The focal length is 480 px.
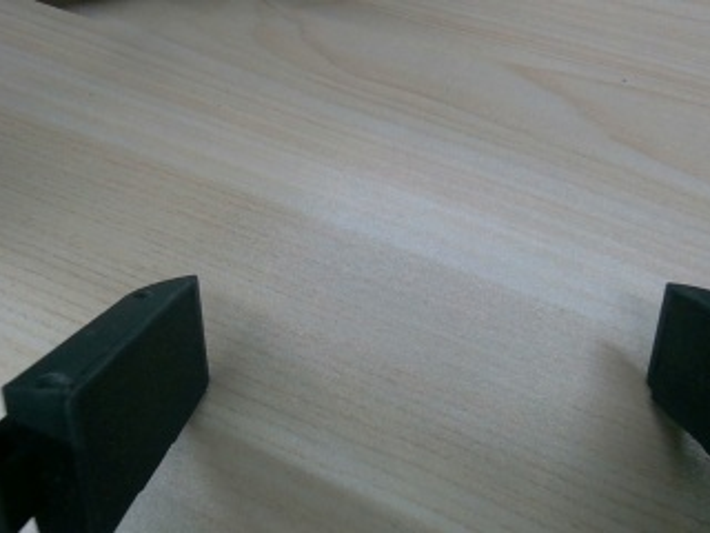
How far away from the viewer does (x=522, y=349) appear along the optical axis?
3.40 inches

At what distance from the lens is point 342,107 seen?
4.55 inches

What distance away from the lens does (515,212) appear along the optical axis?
3.92 inches

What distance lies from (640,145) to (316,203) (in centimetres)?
7.4

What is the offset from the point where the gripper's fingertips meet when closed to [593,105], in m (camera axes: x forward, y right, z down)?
(0.001, 0.042, -0.045)

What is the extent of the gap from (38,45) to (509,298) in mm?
136

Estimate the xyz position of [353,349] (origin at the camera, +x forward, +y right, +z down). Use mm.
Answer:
(88, 0, 15)

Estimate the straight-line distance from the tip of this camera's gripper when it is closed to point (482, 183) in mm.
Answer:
29

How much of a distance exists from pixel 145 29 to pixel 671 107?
0.446 ft

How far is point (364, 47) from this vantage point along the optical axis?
0.125 m

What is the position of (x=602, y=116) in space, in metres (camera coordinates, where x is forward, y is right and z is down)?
(0.110, 0.058, -0.035)

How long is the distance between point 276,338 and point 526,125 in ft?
0.244

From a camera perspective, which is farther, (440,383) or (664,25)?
(664,25)

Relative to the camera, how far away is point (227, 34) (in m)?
0.130

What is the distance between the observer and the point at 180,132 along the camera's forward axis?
114 mm

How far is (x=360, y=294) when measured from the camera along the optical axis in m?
0.093

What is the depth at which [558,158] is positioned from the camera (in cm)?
10.5

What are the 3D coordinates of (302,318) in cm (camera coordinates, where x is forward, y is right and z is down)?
(9.2, -1.0, 1.0)

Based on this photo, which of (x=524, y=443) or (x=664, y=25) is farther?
(x=664, y=25)

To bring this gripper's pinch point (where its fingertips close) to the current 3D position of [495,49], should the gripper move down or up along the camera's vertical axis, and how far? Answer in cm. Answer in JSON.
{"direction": "up", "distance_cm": 6.3}

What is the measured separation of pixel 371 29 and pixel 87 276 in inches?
3.62

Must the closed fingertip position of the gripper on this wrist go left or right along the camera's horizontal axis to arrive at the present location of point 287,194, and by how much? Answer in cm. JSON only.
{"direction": "left", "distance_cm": 2.9}

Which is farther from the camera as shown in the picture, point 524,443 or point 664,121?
point 664,121

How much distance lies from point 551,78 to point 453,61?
25 millimetres

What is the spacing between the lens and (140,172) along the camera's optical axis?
0.360 feet
